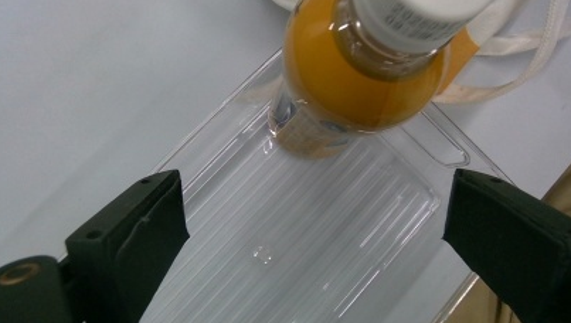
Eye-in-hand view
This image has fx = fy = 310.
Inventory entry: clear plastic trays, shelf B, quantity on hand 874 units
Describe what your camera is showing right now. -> A bottle with orange contents and a white cap stands at the far end of a clear, ribbed plastic tray on a pale grey surface. Two dark gripper fingers reach in from the left and right, and a pale strap or ribbon lies near the top right corner.
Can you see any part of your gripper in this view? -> Yes, two dark fingers.
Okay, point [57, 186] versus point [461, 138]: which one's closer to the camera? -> Point [57, 186] is the nearer one.
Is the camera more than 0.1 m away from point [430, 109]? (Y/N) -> Y
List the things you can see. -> A bottle with orange contents and a white cap, a clear ribbed tray, a pale strap, a light grey surface and two dark gripper fingers.
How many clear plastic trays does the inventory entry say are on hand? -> 874 units
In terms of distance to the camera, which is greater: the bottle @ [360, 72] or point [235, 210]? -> Farther: point [235, 210]
